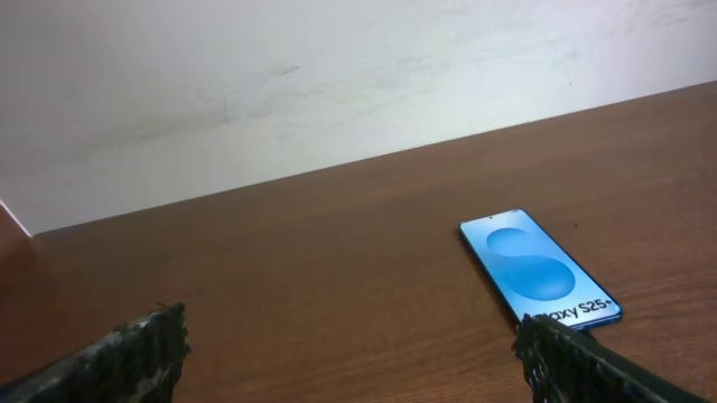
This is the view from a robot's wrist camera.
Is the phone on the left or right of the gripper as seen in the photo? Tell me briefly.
Right for the phone.
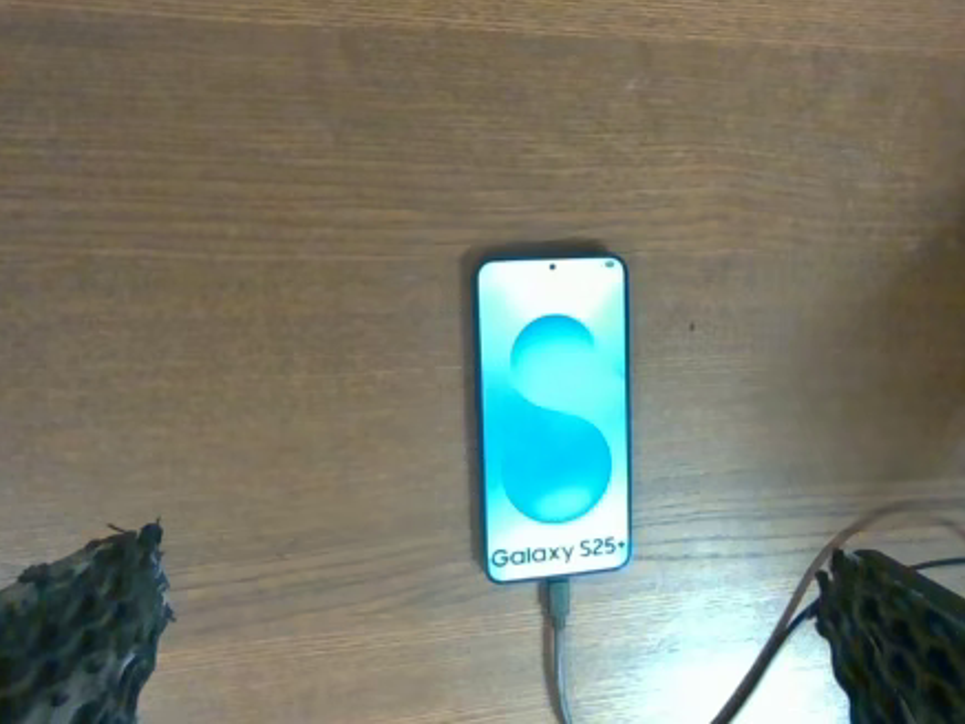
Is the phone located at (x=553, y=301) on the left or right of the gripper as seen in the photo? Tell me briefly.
Right for the phone.
